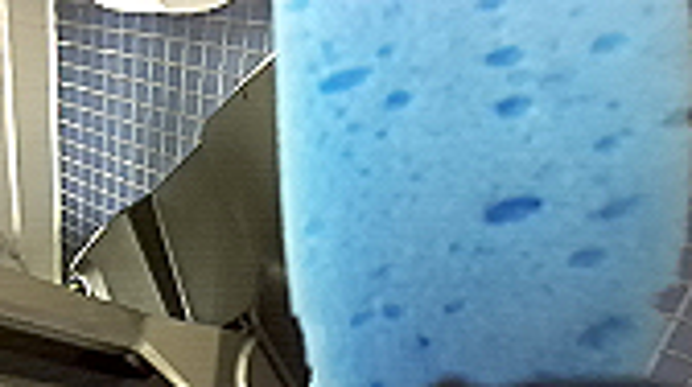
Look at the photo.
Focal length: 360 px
farther target (the point at (x=150, y=286), the point at (x=100, y=162)) = the point at (x=100, y=162)
the point at (x=76, y=207) z distance from camera = 104.4 centimetres
the dark blue mosaic floor at (x=154, y=92) distance from lens = 82.1 centimetres
dist the dark blue mosaic floor at (x=154, y=92) to the point at (x=166, y=360) = 68.4 centimetres
the point at (x=175, y=76) camera distance = 78.6 centimetres
the point at (x=67, y=133) camera range = 99.5 centimetres
the point at (x=166, y=72) depth estimate = 79.4 centimetres
Distance (the point at (x=100, y=162), the point at (x=76, y=207)) = 19.8 centimetres
